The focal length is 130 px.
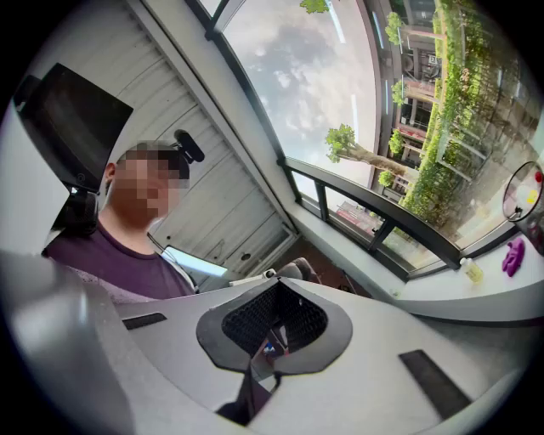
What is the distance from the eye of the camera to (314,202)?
1.88m

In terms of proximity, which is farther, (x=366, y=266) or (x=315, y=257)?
(x=315, y=257)

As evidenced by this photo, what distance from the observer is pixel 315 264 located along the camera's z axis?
2315mm

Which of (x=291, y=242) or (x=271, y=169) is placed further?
(x=291, y=242)

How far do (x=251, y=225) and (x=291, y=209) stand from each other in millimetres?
736

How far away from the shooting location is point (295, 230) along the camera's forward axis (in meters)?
2.64

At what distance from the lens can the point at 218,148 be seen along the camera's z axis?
51.78 inches

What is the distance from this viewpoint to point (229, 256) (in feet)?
7.41

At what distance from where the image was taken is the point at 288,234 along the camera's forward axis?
266.6cm

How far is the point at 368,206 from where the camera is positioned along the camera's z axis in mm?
849

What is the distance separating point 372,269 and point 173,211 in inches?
98.71

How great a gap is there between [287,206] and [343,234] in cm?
99.3

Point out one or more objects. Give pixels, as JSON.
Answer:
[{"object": "bottle", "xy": [470, 270]}, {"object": "cloth", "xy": [513, 254]}]

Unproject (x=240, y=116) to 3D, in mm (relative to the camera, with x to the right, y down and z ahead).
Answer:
(-357, -990, 1071)

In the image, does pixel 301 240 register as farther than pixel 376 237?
Yes

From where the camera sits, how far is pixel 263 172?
1583mm

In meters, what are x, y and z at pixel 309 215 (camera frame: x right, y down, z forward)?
(0.509, -0.008, 1.937)

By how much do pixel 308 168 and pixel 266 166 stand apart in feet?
1.84
